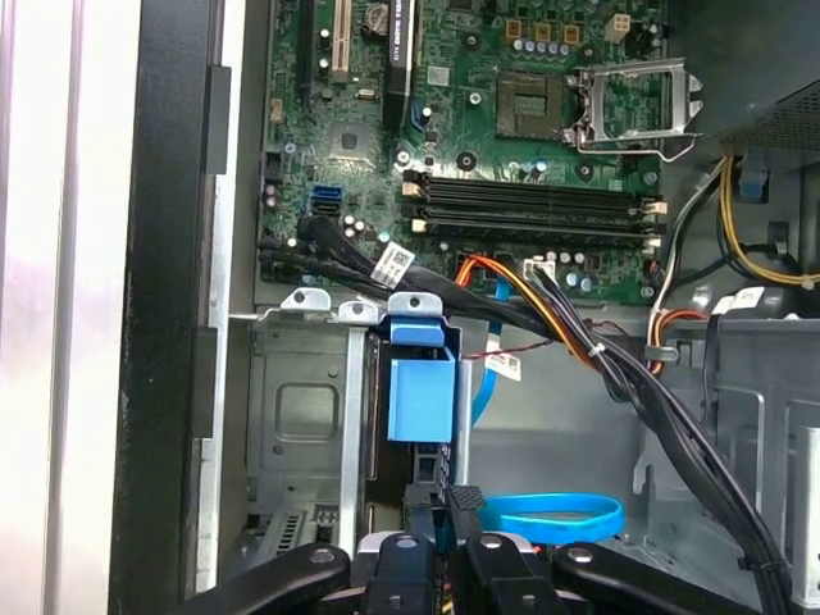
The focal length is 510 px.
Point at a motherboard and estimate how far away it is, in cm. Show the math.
Pixel: (419, 121)
Opposite edges: (264, 151), (634, 151)
Apparent size = 634 - 264 = 370 px
Physical size ≈ 22.0 cm
Depth = focal length * physical size / apparent size = 510 * 22.0 / 370 = 30.3 cm
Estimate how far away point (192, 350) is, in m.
0.141
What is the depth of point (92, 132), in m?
0.308
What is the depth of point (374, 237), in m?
0.300
